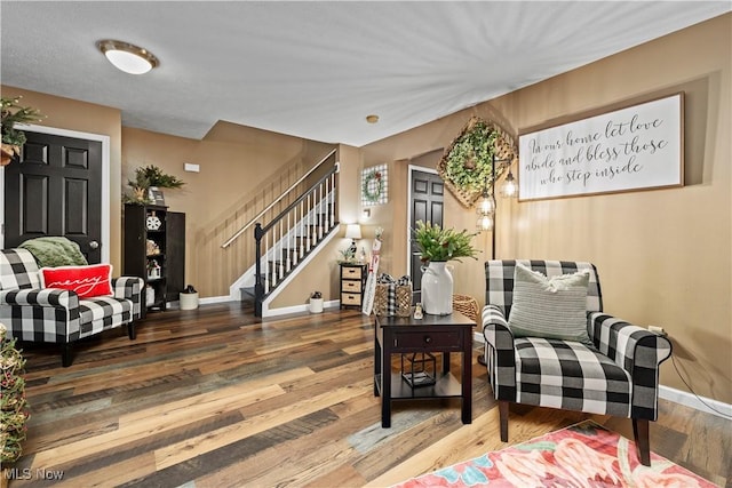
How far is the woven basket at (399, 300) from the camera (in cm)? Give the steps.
Edge pixels: (374, 300), (412, 300)
Real span ~ 23.6 cm
Span in pixels = 412 - 374 = 38 px
Focal length ~ 340 px
Depth = focal length * real span / span in pixels = 340 * 23.6 / 38 = 211.2 cm
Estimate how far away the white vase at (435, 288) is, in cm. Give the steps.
Edge pixels: (437, 261), (437, 315)
Real span ~ 33.7 cm
Span in pixels = 315 - 261 = 54 px
Depth = focal length * real span / span in pixels = 340 * 33.7 / 54 = 212.2 cm
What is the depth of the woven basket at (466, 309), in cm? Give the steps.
Edge pixels: (453, 298), (479, 313)
Real span ~ 29.8 cm
Span in pixels = sqrt((479 - 453)**2 + (313 - 298)**2) = 30 px
Depth = focal length * real span / span in pixels = 340 * 29.8 / 30 = 337.7 cm
